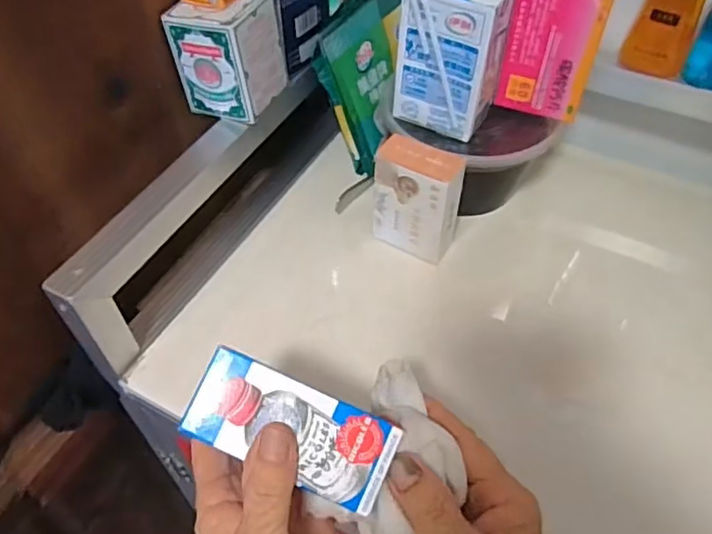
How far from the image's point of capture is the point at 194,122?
1.639 ft

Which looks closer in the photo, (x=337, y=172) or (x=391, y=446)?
(x=391, y=446)

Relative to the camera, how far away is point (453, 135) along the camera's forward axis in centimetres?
44.9

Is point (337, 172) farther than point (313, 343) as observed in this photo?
Yes

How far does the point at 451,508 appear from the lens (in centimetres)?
25.6

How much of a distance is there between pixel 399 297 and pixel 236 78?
195mm

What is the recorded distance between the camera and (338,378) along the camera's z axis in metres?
0.41

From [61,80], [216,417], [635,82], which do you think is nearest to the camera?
[216,417]

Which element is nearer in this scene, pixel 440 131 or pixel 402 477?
pixel 402 477

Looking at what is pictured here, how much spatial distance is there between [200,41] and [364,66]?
145 millimetres

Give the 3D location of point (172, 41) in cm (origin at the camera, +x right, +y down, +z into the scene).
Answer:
(-12.7, -15.6, 41.0)

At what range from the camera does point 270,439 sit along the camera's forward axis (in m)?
0.25

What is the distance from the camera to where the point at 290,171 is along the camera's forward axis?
0.55 meters

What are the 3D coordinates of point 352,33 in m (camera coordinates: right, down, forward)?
(-0.003, -0.187, 0.480)

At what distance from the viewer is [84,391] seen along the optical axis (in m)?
0.42

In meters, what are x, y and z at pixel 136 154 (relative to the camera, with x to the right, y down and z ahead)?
(-0.159, -0.081, 0.424)

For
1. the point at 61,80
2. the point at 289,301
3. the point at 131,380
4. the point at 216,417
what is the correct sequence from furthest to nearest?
the point at 289,301, the point at 131,380, the point at 61,80, the point at 216,417

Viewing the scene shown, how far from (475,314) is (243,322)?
0.558 ft

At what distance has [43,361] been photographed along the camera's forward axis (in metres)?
0.41

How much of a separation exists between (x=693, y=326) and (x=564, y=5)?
9.67 inches

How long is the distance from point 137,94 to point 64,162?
7.2 centimetres

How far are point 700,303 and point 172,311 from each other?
0.39 metres

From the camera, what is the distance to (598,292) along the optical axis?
46.4 centimetres
